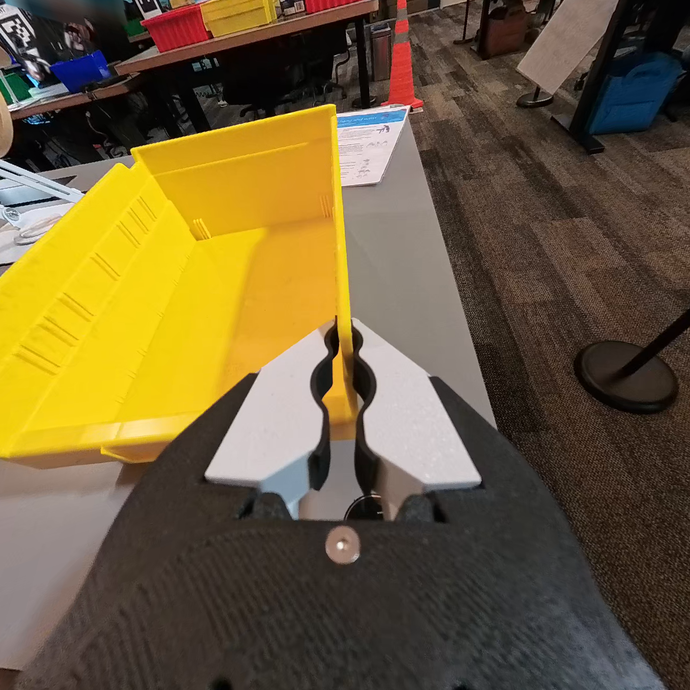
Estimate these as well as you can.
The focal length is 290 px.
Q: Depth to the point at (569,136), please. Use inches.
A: Roughly 71.6 in.
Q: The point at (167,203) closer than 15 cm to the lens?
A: No.
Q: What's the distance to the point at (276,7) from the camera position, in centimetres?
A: About 134.3 cm.
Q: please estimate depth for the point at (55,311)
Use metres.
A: The depth is 0.196 m.
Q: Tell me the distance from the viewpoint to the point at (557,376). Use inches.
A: Estimated at 36.5 in.
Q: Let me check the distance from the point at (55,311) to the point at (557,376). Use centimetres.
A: 114.7 cm or so.
